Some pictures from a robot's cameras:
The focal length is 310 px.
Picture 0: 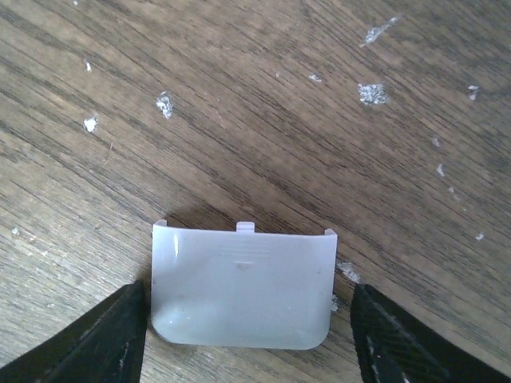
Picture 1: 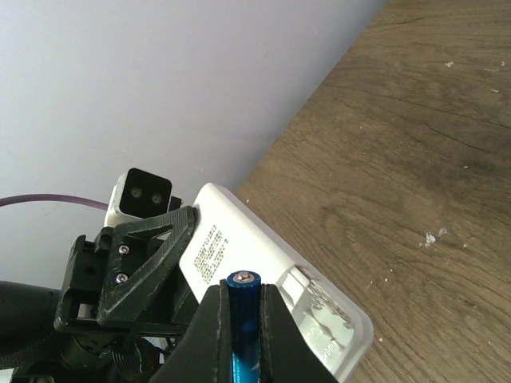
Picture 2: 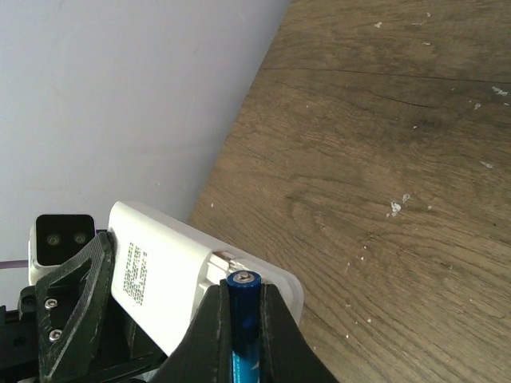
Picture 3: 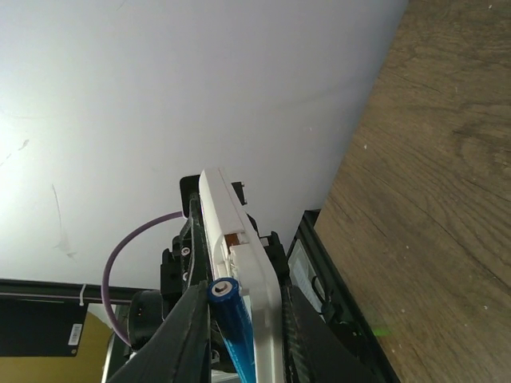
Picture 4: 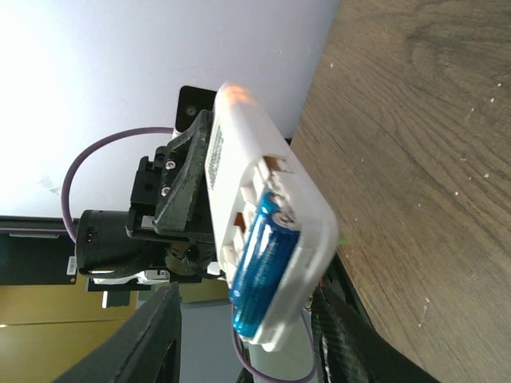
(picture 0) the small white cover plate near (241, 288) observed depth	9 cm
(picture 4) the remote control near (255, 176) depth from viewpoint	10 cm
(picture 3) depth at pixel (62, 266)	68 cm
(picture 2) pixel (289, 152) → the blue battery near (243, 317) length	38 cm
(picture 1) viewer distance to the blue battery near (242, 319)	9 cm
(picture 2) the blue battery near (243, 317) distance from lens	8 cm
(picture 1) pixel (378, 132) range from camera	44 cm
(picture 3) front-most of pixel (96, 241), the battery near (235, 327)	the battery near (235, 327)
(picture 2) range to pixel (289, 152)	45 cm
